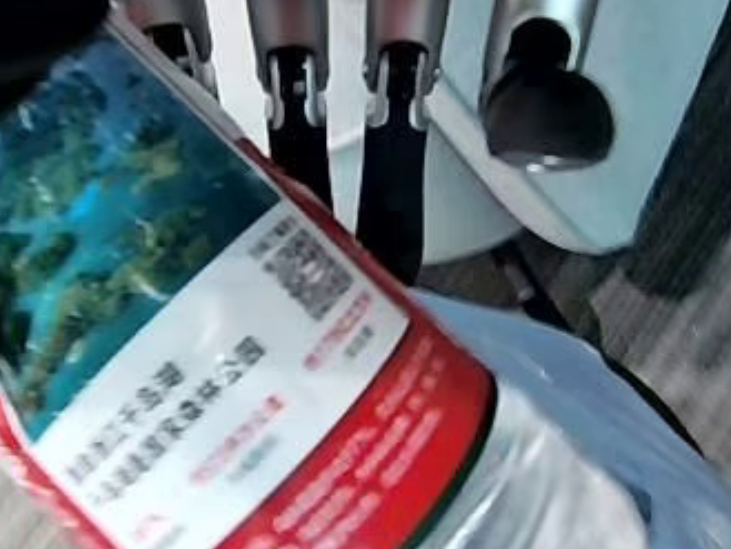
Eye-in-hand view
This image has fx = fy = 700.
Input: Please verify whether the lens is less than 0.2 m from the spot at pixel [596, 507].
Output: yes
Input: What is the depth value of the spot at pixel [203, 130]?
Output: approx. 0.07 m
